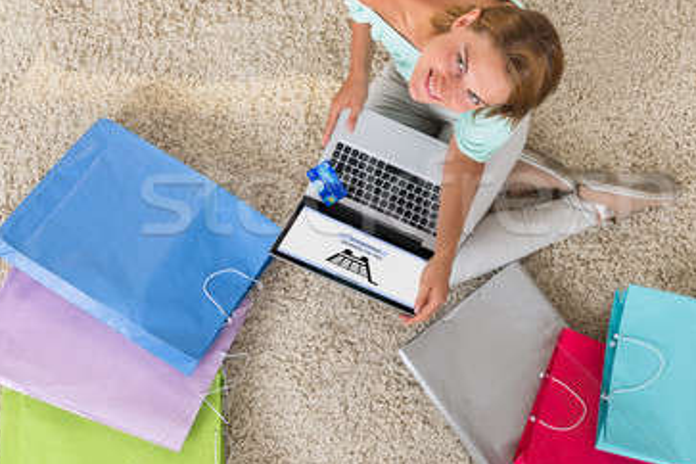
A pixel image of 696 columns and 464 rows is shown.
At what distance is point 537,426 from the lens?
52.6 inches

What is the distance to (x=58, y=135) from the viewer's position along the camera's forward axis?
1.59m

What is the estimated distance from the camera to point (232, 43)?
5.26 feet

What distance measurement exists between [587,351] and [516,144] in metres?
0.43

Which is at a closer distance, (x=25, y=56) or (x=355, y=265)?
(x=355, y=265)

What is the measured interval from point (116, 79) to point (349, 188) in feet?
2.11

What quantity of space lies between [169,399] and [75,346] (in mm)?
204

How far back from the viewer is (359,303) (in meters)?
1.50

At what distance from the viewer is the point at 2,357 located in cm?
140

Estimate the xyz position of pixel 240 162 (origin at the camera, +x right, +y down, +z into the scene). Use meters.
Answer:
(-0.23, -0.15, 1.57)

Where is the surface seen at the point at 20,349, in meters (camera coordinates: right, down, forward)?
(-0.61, 0.22, 1.41)

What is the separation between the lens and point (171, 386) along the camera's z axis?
1.40 m

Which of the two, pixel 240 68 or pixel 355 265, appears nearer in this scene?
pixel 355 265

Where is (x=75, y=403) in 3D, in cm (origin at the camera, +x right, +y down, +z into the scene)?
(-49, 31, 137)

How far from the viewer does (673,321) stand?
132 cm

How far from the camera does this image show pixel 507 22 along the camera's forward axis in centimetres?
93

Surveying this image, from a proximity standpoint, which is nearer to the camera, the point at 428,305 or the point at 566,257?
the point at 428,305

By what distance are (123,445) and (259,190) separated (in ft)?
1.83

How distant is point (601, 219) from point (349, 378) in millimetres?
620

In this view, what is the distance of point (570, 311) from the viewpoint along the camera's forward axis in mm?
1484

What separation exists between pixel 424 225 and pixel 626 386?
47 cm
